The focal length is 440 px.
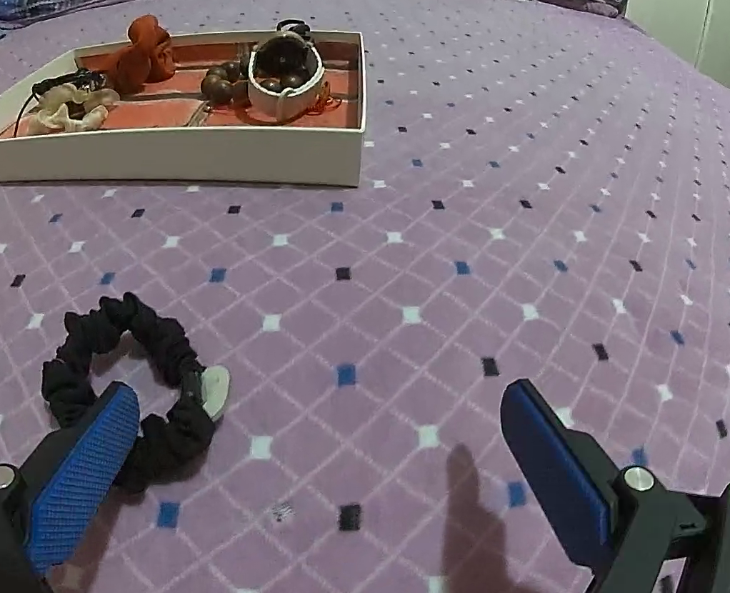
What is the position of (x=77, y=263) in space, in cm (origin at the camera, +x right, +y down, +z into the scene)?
(-13.7, -1.4, 17.9)

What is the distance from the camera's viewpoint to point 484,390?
15.3cm

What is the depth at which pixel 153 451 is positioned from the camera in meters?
0.113

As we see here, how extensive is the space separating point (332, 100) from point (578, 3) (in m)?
1.165

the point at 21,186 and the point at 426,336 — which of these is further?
the point at 21,186

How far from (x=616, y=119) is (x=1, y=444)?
0.521m

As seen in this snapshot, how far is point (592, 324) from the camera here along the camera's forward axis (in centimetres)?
17.9

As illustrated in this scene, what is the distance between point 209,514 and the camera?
0.376ft

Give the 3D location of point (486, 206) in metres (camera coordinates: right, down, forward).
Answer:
(0.068, -0.048, 0.235)

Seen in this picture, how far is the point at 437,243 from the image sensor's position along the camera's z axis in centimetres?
20.8

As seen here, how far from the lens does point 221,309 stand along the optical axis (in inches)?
6.67

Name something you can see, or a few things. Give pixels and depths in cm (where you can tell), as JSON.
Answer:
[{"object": "cream scrunchie", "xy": [70, 108]}, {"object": "orange scrunchie", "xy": [147, 53], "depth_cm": 31.4}, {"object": "white bracelet", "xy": [286, 92]}, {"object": "black scrunchie", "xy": [133, 386]}]

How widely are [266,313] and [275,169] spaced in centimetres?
9.7

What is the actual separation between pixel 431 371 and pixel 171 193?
168 millimetres

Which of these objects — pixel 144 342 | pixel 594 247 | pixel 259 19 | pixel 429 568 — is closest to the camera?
pixel 429 568

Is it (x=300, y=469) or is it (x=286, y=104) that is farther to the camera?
(x=286, y=104)

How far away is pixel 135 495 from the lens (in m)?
0.114

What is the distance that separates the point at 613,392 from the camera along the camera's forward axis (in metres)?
0.154
